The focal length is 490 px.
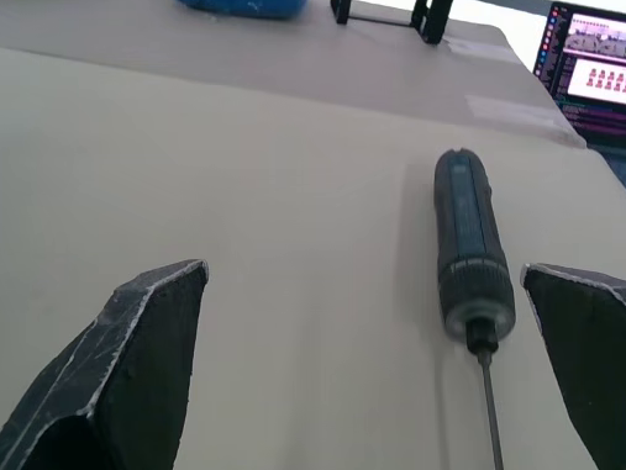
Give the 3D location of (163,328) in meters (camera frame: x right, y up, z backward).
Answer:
(-0.024, -0.015, -0.079)

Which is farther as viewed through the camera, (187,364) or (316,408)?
(316,408)

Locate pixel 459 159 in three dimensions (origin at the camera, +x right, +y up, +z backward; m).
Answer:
(0.104, 0.053, -0.337)

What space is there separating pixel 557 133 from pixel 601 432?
1.525 ft

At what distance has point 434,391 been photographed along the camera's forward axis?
0.739ft

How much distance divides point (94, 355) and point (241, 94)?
393 mm

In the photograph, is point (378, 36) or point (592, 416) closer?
point (592, 416)

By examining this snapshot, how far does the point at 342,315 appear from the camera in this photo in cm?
25.4

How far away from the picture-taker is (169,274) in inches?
3.43

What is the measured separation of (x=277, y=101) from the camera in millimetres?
429

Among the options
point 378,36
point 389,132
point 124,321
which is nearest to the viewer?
point 124,321

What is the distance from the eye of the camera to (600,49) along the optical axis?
30.60 inches

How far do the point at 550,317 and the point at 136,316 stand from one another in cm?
7.6

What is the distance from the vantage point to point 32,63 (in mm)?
417

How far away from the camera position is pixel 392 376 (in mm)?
229

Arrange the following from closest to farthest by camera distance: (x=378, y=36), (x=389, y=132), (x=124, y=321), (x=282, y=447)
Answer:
(x=124, y=321) → (x=282, y=447) → (x=389, y=132) → (x=378, y=36)

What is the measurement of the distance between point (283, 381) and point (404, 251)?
0.119 metres

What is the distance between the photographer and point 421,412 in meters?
0.216

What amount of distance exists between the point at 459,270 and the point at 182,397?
0.617 feet

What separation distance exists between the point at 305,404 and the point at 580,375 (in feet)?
0.485

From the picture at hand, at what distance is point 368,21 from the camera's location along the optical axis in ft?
2.208

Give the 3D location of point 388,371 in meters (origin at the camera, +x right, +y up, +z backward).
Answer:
(0.036, -0.065, -0.231)

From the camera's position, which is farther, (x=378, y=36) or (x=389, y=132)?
(x=378, y=36)
